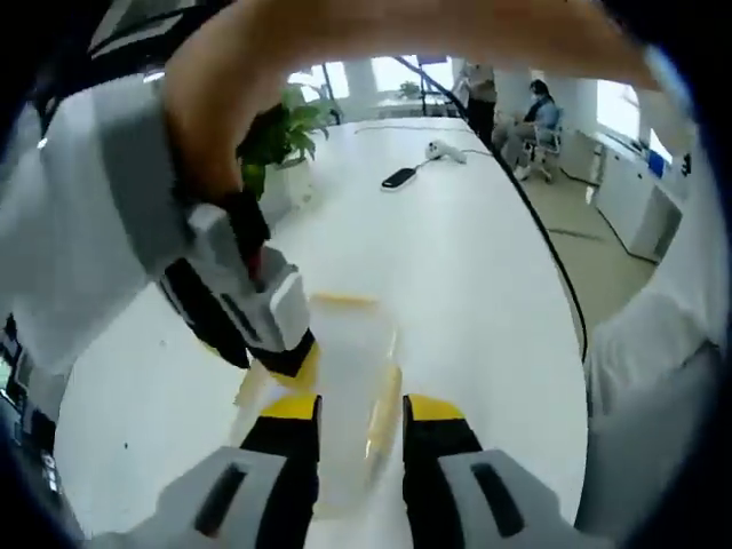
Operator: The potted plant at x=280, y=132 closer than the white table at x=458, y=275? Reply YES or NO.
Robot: NO
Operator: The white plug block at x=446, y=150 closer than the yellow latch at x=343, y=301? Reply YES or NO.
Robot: NO
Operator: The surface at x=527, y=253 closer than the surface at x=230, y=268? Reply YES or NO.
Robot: NO
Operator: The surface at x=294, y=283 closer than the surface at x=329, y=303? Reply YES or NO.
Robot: YES
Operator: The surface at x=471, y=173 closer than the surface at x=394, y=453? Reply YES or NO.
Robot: NO
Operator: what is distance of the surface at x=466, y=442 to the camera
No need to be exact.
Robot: 0.06 m
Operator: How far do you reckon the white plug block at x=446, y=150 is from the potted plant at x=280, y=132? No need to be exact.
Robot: 0.47 m
